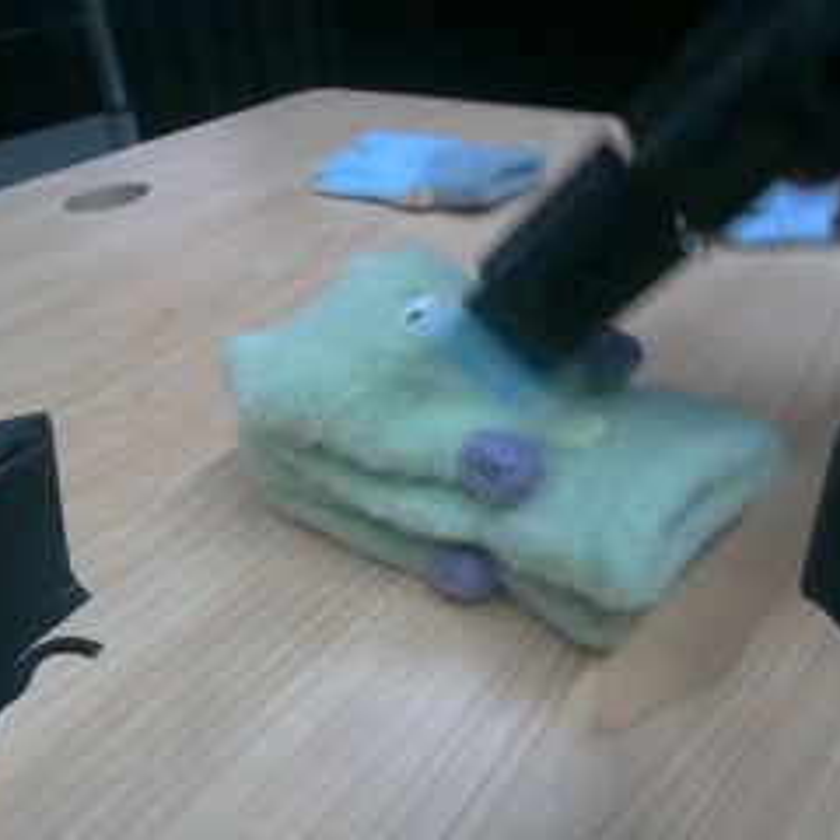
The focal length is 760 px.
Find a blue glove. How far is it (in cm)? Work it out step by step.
Location: (407, 169)
Endpoints: (316, 171), (544, 171)
Span in the image = 544 − 316 = 228 px
Actual span ≈ 12.5 cm
Depth = focal length × actual span ÷ span in the image = 760 × 12.5 ÷ 228 = 41.7 cm
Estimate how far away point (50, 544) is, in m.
0.085
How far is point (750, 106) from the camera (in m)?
0.103
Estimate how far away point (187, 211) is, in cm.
40.4
